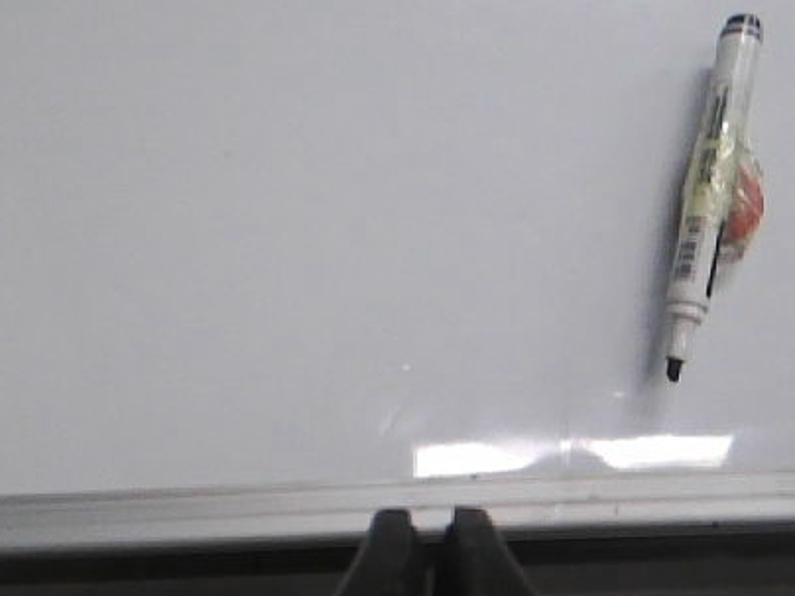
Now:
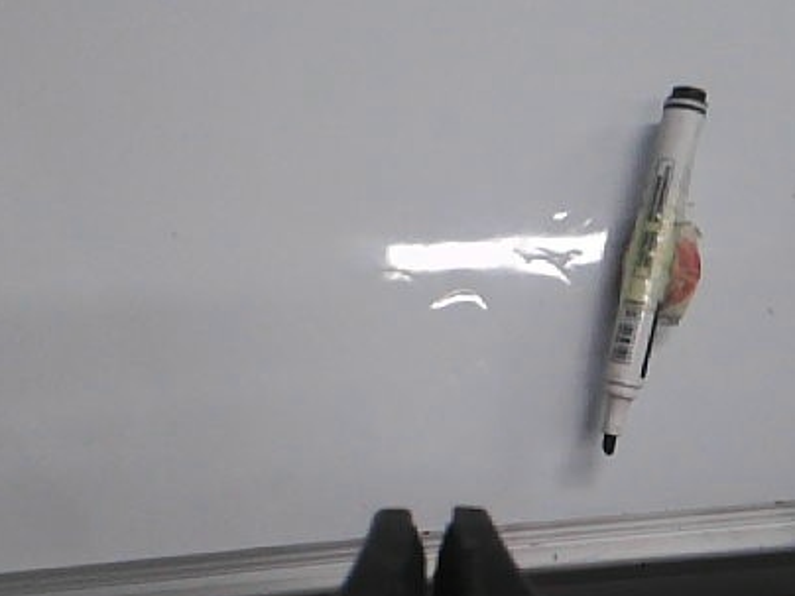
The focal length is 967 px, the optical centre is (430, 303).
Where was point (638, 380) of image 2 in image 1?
[704, 300]
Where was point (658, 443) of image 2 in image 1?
[725, 391]
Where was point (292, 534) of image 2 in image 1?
[322, 469]
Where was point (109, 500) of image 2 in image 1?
[127, 421]
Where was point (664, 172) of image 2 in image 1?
[722, 92]
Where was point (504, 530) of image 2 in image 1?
[557, 478]
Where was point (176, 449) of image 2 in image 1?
[203, 369]
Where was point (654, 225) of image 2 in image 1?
[714, 142]
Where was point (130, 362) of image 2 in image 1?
[164, 277]
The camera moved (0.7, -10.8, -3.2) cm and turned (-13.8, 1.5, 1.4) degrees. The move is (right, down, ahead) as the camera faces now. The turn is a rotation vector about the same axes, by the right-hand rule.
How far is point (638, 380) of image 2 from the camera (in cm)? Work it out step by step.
Same point in image 1: (704, 300)
Lens distortion: small
Corrected for the turn = (704, 300) rotated by (13.8, -1.5, -1.4) degrees = (682, 57)
Disparity in y = 57 - 380 = -323 px
Pixels from centre = 57 - 303 = -246 px
Depth = (focal length * move down - pixels from centre * move ahead) / disparity = (967 * (-10.8) - (-246) * (-3.2)) / (-323) = (-10443.6 - 787.2) / (-323) = -11230.8 / (-323) = 34.8 cm
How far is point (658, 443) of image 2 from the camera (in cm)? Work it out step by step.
Same point in image 1: (725, 391)
Lens distortion: small
Corrected for the turn = (725, 391) rotated by (13.8, -1.5, -1.4) degrees = (699, 150)
Disparity in y = 150 - 443 = -293 px
Pixels from centre = 150 - 303 = -153 px
Depth = (focal length * move down - pixels from centre * move ahead) / disparity = (967 * (-10.8) - (-153) * (-3.2)) / (-293) = (-10443.6 - 489.6) / (-293) = -10933.2 / (-293) = 37.3 cm
